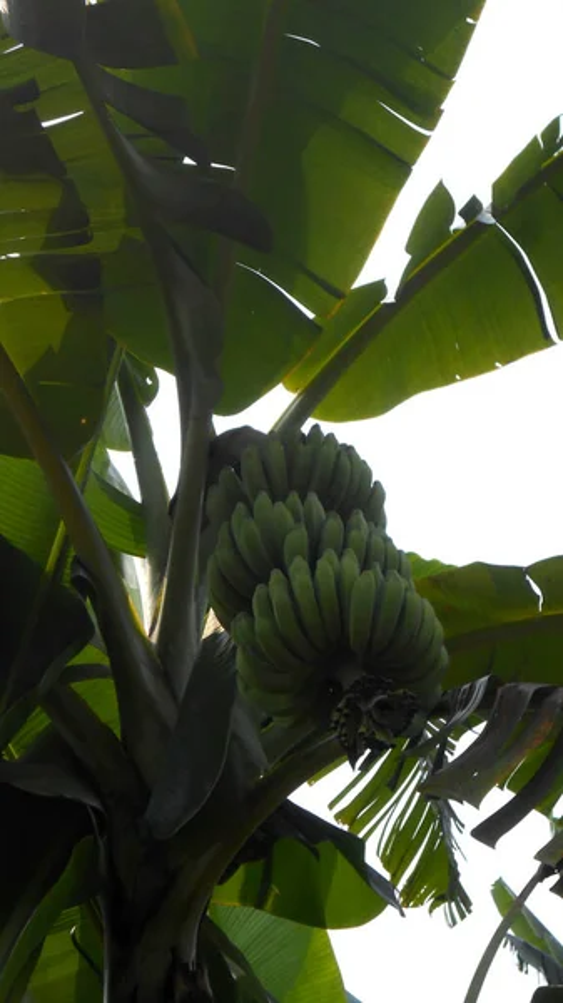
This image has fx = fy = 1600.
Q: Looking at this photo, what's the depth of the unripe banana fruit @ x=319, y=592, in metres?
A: 2.184
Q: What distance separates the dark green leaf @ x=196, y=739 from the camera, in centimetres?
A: 231.7
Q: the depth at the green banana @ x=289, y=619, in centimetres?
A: 218.5
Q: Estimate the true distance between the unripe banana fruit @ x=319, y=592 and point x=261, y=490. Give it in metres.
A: 0.366
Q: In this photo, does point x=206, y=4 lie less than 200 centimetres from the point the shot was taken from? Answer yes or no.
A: no
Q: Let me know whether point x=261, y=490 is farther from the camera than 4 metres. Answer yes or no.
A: no
